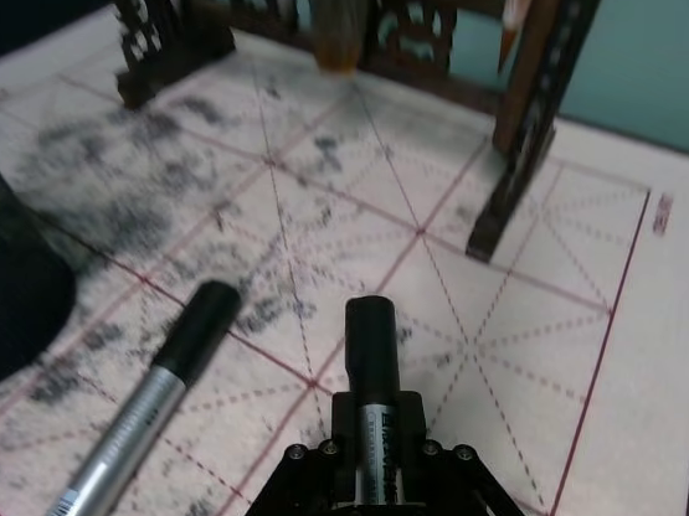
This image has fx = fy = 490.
Kindly provide the distance between pixel (543, 295) and pixel (546, 70). Give it in cm. Just the number.

9.7

Depth reading at pixel (428, 324) in cm? Just the number.

21.1

Camera-to-pixel (565, 160) range in cm? Just the number.

27.3

How far is pixel (678, 248) from where the picture was taken in cm? Just the number.

23.1

